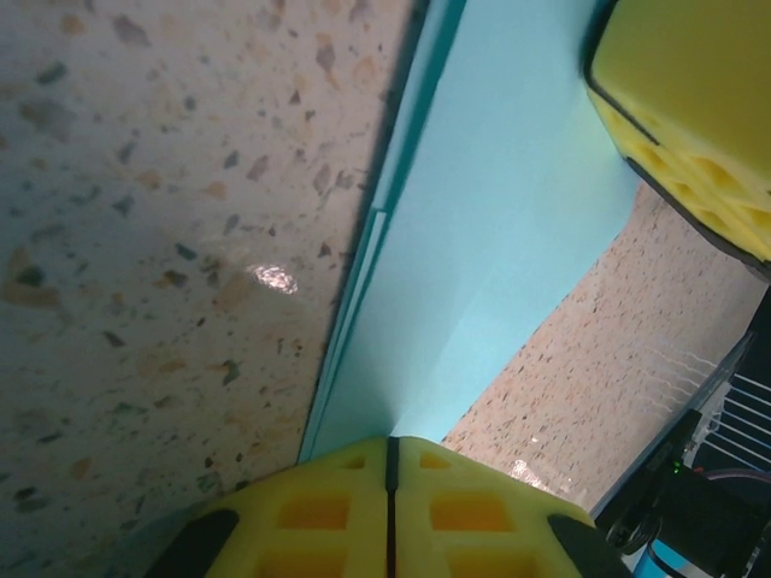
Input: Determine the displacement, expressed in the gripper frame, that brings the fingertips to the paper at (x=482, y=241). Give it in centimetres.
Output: right by 1.7cm, up by 4.0cm, forward by 1.6cm
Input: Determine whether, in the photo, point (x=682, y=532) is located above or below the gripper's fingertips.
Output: below
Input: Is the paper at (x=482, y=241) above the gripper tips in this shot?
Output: yes
